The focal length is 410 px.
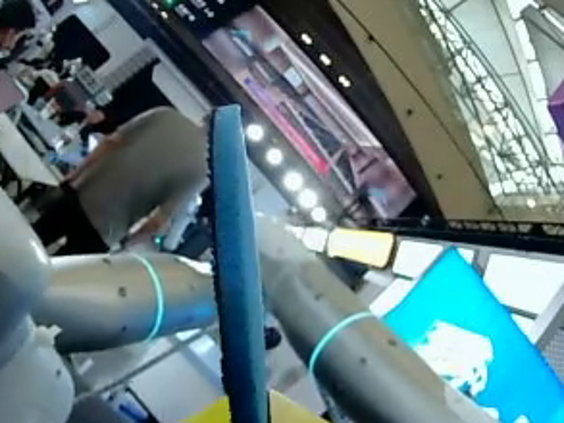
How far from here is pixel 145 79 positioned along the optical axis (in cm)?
597.0

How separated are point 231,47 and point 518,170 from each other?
479.4 centimetres

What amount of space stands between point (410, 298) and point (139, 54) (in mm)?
6068

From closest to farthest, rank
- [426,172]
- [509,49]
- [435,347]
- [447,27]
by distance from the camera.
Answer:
[435,347], [509,49], [447,27], [426,172]

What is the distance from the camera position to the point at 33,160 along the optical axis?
6.514 ft

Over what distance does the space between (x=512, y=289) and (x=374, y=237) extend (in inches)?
109.13

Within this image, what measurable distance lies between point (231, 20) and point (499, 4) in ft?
13.504

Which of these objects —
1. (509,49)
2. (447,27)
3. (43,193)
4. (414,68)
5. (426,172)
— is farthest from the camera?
(426,172)

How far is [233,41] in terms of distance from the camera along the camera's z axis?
6.205m

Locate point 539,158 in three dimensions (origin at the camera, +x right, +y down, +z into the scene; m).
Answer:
(3.511, -0.765, 4.718)

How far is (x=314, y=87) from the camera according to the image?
6492mm

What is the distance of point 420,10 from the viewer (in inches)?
207.77

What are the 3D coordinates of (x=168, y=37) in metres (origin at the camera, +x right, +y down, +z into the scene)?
(-1.815, -2.876, 6.061)

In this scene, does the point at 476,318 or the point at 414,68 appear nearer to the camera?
the point at 476,318

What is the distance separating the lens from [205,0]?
6.001m

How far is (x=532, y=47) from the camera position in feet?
13.652

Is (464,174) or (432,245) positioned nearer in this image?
(432,245)

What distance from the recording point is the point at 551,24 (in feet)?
11.940

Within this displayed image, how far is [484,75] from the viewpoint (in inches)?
199.46

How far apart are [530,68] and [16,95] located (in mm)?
5528

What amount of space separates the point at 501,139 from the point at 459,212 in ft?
5.279

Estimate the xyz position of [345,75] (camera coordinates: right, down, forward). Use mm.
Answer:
(1036, -2195, 6285)
